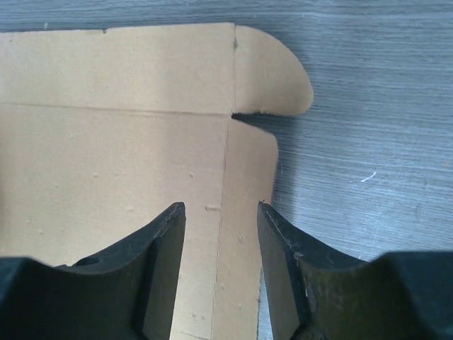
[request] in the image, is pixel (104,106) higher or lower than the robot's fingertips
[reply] Higher
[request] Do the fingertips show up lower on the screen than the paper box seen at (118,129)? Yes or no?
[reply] Yes
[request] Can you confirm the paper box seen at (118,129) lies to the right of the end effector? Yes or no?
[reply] No
